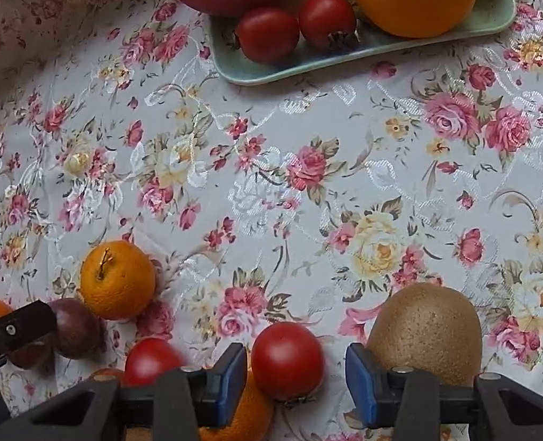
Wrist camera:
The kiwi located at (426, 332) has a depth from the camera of 13.8 cm.
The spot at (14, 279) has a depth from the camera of 25.1 cm.
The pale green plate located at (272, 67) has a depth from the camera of 21.8 cm.
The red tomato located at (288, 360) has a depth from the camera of 16.2 cm.
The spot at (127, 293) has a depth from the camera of 19.1 cm.
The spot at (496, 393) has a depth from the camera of 7.2 cm.
